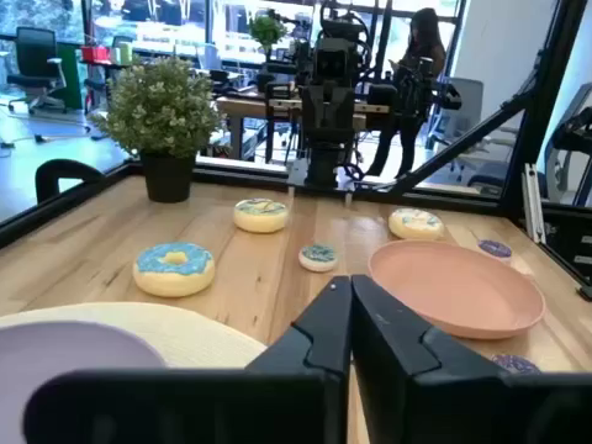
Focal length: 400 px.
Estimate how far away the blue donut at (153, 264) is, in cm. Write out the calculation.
Real span ≈ 7.2 cm
Opposite edges: (138, 258), (211, 258)
Span in pixels = 211 − 138 = 73 px
Depth = focal length × real span / span in pixels = 400 × 7.2 / 73 = 39.5 cm
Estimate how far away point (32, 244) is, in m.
0.461
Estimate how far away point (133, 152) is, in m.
0.600
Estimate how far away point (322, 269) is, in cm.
48.8
